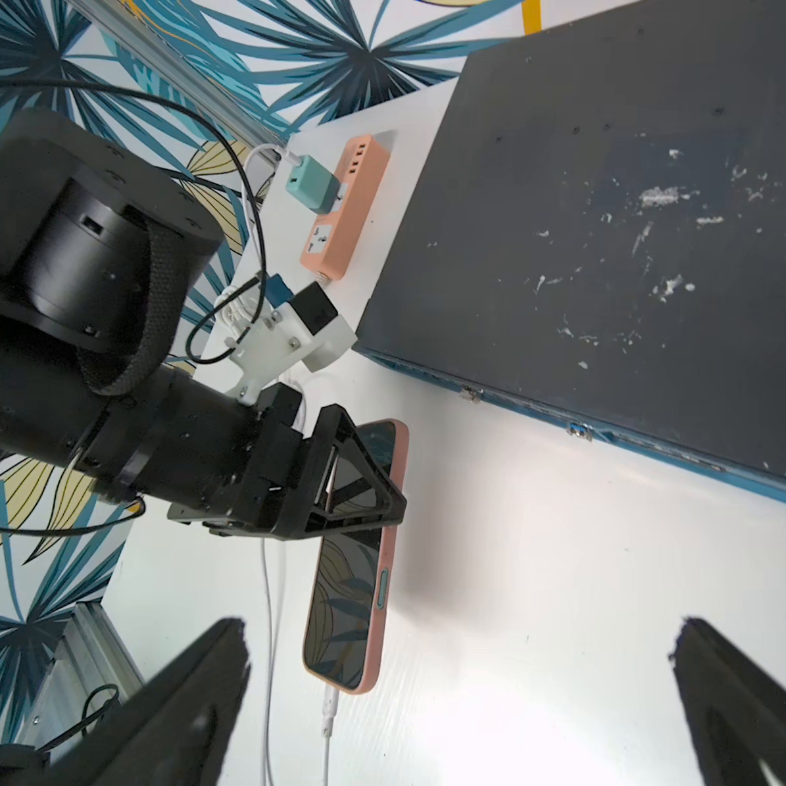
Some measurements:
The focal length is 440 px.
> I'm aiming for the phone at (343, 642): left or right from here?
Should be left.
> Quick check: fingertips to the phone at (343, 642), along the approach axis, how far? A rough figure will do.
Approx. 4 inches.
